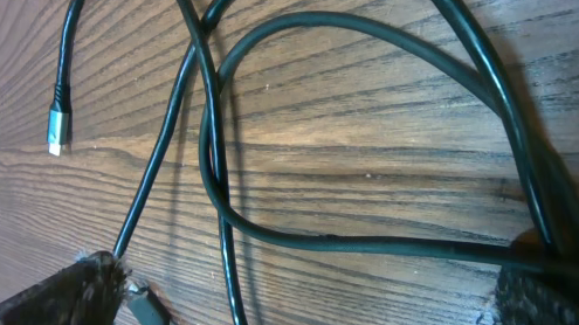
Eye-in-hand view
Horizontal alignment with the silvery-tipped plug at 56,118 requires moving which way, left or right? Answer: Should be left.
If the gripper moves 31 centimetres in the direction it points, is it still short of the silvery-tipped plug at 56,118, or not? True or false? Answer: False
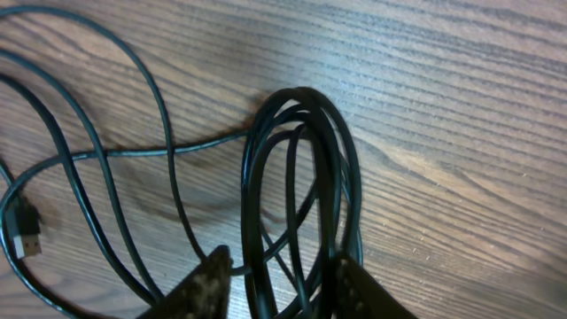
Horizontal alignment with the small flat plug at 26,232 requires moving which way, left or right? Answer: Should be left.
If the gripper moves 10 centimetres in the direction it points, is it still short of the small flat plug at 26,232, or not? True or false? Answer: False
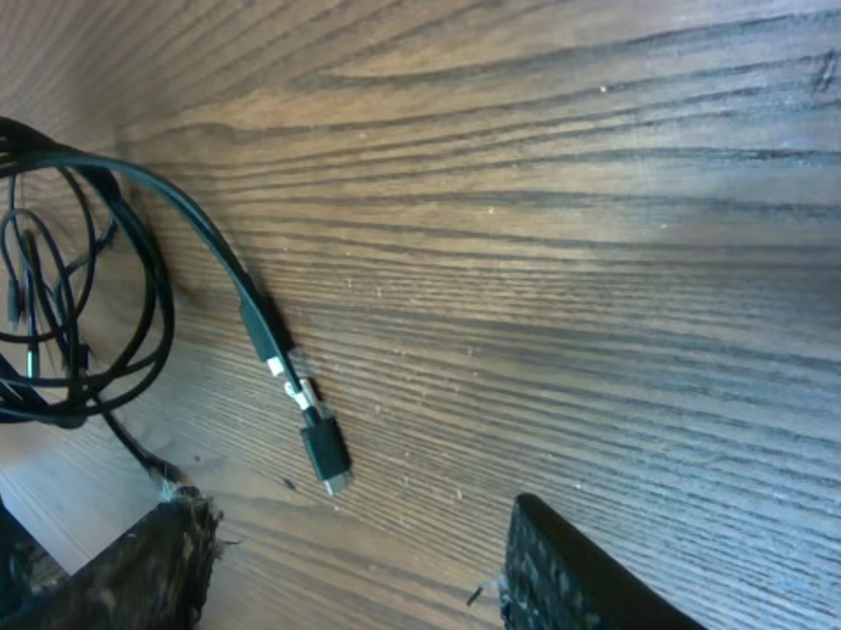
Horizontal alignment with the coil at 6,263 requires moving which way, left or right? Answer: Should be left.
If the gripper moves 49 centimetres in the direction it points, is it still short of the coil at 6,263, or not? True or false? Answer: False
